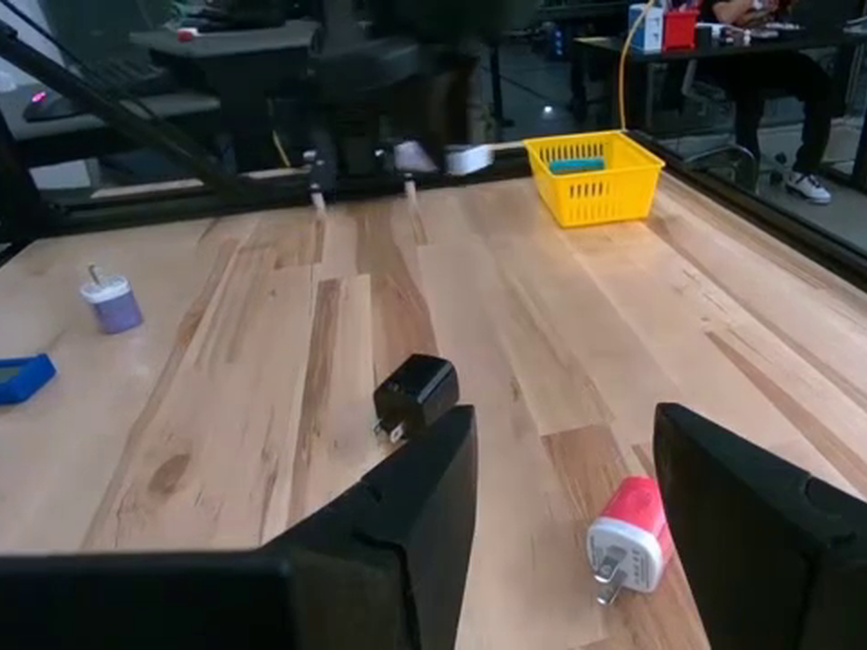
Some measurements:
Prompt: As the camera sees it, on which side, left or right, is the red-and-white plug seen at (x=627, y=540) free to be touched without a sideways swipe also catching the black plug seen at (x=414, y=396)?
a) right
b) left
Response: a)

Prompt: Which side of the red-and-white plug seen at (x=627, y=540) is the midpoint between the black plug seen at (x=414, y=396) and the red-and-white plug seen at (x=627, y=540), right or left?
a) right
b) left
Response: b)

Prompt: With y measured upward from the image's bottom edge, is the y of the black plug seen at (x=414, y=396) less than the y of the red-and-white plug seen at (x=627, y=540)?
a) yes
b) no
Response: b)

